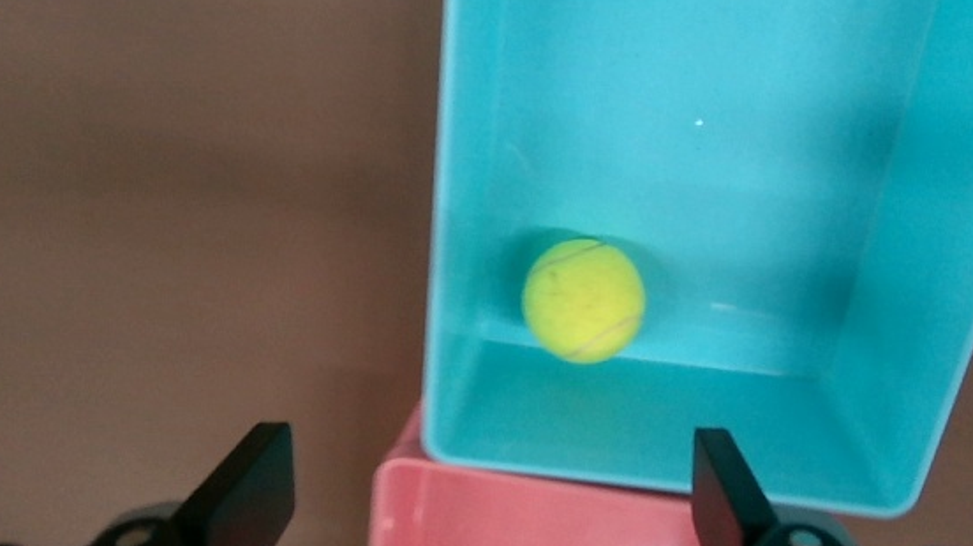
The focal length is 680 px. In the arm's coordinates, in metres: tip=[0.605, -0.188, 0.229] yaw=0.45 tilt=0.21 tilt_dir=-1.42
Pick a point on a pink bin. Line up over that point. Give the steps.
Pink bin: pixel (466, 539)
Spot straight below the gripper: (544, 176)
Offset right in the picture ≈ -0.058 m
Offset up in the picture ≈ -0.264 m
Picture right, in the arm's axes = (cos(yaw), sin(yaw)) = (cos(0.45), sin(0.45)) = (0.900, 0.435)
Picture up, in the arm's axes = (-sin(yaw), cos(yaw)) = (-0.435, 0.900)
Move = offset right × picture right + offset up × picture up = -0.058 × (0.900, 0.435) + (-0.264) × (-0.435, 0.900) = (0.063, -0.263) m
Target = tip + move = (0.605, -0.188) + (0.063, -0.263) = (0.668, -0.451) m
Length of the move = √(0.063² + (-0.263)²) = 0.270 m
Lined up before moving (within 0.02 m)? 0.270 ≥ 0.02, so no
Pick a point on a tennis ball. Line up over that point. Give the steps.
Tennis ball: pixel (584, 293)
Spot straight below the gripper: (544, 176)
Offset right in the picture ≈ 0.023 m
Offset up in the picture ≈ -0.043 m
Picture right, in the arm's axes = (cos(yaw), sin(yaw)) = (cos(0.45), sin(0.45)) = (0.900, 0.435)
Picture up, in the arm's axes = (-sin(yaw), cos(yaw)) = (-0.435, 0.900)
Move = offset right × picture right + offset up × picture up = 0.023 × (0.900, 0.435) + (-0.043) × (-0.435, 0.900) = (0.039, -0.029) m
Target = tip + move = (0.605, -0.188) + (0.039, -0.029) = (0.644, -0.217) m
Length of the move = √(0.039² + (-0.029)²) = 0.049 m
Lined up before moving (within 0.02 m)? 0.049 ≥ 0.02, so no
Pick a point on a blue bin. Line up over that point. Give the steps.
Blue bin: pixel (772, 11)
Spot straight below the gripper: (544, 176)
Offset right in the picture ≈ 0.117 m
Offset up in the picture ≈ 0.088 m
Picture right, in the arm's axes = (cos(yaw), sin(yaw)) = (cos(0.45), sin(0.45)) = (0.900, 0.435)
Picture up, in the arm's axes = (-sin(yaw), cos(yaw)) = (-0.435, 0.900)
Move = offset right × picture right + offset up × picture up = 0.117 × (0.900, 0.435) + 0.088 × (-0.435, 0.900) = (0.067, 0.130) m
Target = tip + move = (0.605, -0.188) + (0.067, 0.130) = (0.672, -0.058) m
Length of the move = √(0.067² + 0.130²) = 0.146 m
Lined up before moving (within 0.02 m)? 0.146 ≥ 0.02, so no
